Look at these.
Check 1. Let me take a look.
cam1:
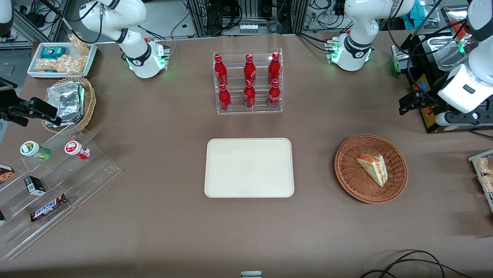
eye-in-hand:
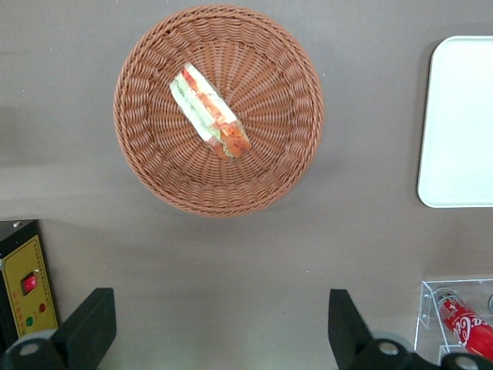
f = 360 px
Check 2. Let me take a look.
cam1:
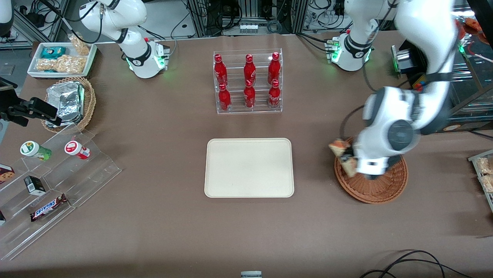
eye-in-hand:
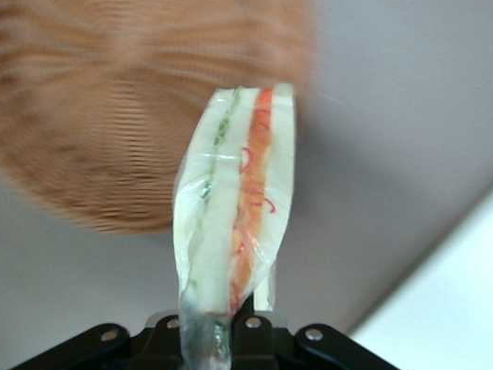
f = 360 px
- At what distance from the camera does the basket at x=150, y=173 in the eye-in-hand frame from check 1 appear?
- about 53.3 cm
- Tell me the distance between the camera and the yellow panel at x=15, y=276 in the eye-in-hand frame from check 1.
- about 53.6 cm
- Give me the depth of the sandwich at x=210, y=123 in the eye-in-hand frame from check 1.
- about 44.4 cm
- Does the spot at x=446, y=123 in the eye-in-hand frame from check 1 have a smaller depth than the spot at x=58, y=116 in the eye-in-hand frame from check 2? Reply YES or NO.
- NO
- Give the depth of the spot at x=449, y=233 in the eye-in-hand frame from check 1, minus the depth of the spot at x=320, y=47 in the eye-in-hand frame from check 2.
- 32.6 cm
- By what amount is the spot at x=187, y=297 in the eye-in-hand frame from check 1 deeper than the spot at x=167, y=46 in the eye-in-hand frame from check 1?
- about 14.1 cm
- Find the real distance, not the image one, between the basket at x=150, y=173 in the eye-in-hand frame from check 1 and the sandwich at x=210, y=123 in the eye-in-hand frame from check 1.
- about 14.4 cm
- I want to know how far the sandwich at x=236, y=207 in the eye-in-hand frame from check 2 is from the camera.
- about 13.8 cm
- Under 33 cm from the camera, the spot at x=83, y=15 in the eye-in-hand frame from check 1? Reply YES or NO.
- NO
